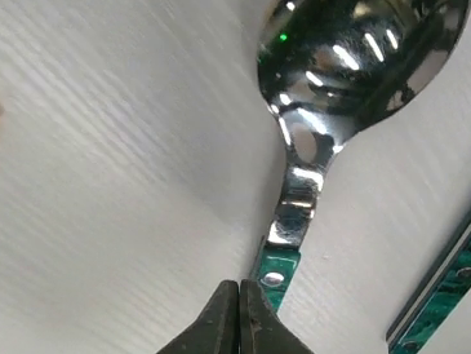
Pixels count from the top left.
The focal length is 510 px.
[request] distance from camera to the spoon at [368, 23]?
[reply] About 0.099m
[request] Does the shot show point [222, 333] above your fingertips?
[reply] No
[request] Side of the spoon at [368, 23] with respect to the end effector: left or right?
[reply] Right
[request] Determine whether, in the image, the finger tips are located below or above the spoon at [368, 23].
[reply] Below
